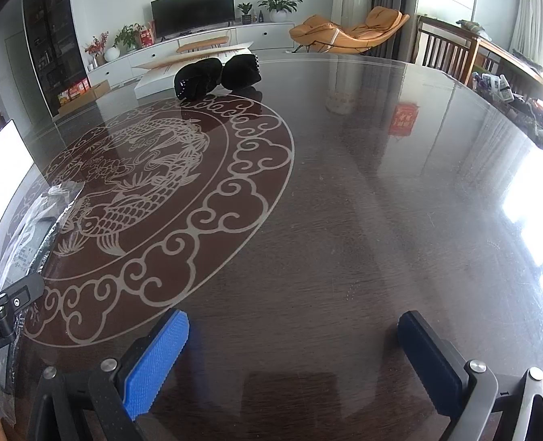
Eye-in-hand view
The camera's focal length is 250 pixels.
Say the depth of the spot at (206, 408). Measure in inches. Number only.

3

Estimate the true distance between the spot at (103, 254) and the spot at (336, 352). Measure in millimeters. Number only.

158

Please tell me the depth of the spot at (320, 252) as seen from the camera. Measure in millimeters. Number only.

135

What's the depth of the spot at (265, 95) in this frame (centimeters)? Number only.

28

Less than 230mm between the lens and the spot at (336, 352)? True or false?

true

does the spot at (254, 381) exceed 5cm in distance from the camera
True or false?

true

